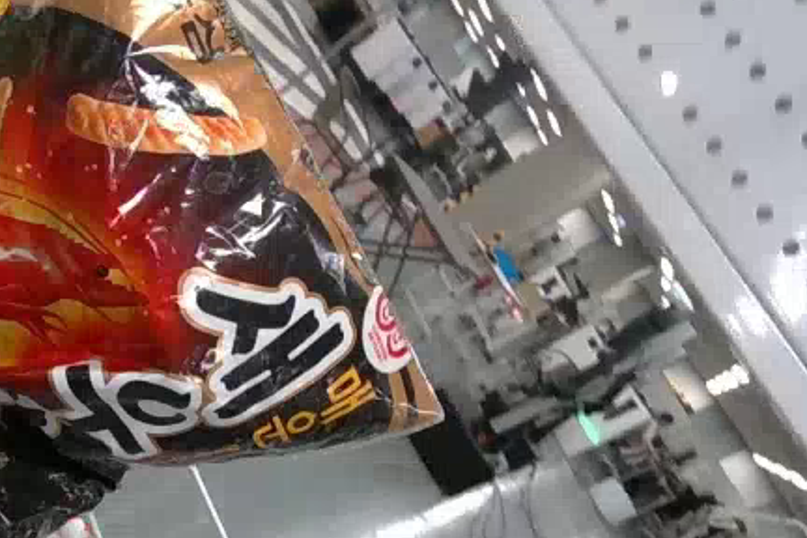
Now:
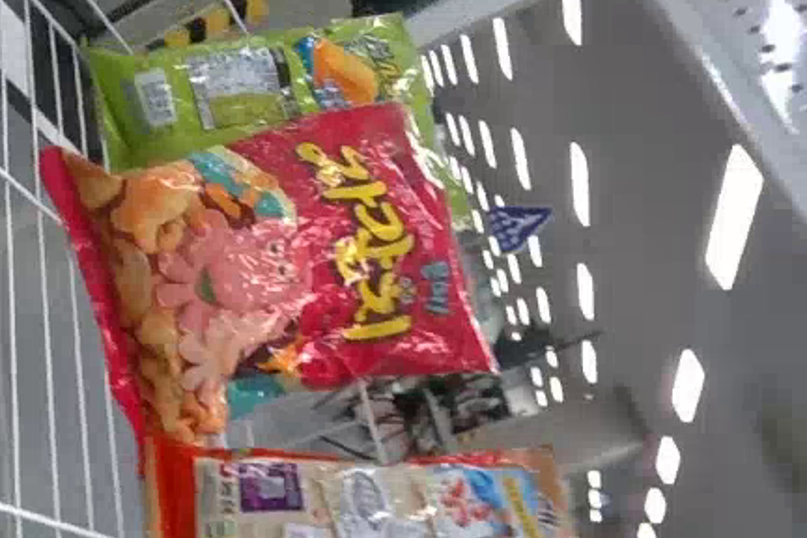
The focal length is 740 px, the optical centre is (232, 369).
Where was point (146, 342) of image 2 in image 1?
out of view
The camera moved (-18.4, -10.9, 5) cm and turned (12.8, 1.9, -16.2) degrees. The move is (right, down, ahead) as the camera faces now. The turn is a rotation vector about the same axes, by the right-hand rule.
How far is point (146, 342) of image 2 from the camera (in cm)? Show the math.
Same point in image 1: out of view, so can't triangulate
Depth by eye ~ 36.6 cm
